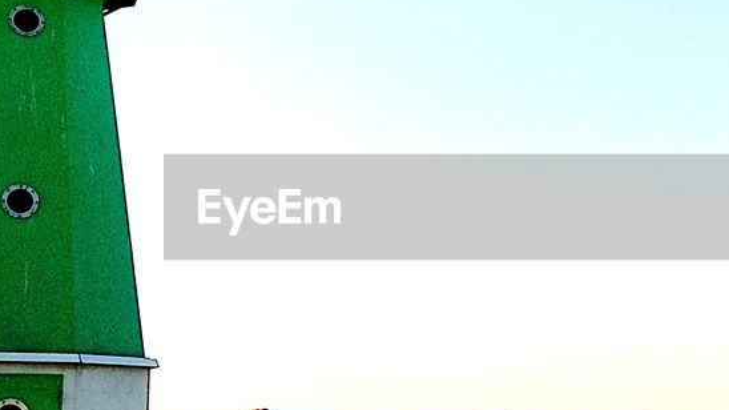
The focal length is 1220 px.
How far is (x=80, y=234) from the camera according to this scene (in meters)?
15.7

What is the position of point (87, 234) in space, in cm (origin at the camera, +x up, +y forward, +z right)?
(-38, 1580, -354)

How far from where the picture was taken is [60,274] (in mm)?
15300

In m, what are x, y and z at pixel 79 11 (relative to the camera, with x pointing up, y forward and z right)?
(2.60, 16.60, -3.83)

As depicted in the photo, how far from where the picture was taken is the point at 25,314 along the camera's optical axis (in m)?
15.0

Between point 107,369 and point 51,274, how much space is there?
1.35 metres

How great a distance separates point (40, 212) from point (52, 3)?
9.40 feet

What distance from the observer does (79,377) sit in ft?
48.9

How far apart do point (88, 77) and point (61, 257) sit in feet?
8.49

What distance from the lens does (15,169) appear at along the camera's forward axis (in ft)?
51.1

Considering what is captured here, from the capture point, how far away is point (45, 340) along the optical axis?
1494cm

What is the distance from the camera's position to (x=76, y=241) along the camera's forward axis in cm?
1562

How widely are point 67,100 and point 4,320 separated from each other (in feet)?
9.88

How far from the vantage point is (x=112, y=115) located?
16939 mm

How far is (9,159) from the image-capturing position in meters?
15.6

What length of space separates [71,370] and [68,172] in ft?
8.53

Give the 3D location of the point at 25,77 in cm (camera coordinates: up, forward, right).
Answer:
(164, 1594, -435)
